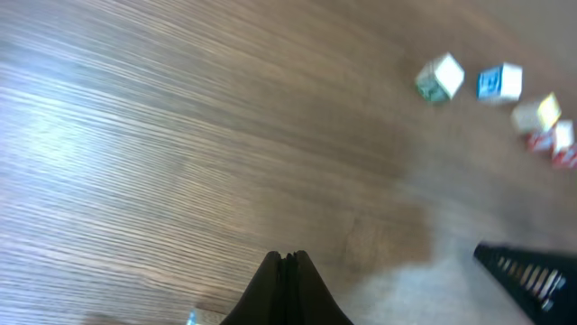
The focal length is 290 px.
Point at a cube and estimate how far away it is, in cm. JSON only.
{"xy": [439, 79], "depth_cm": 28.2}
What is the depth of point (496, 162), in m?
0.342
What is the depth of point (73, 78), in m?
0.208
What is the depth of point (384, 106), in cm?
29.3
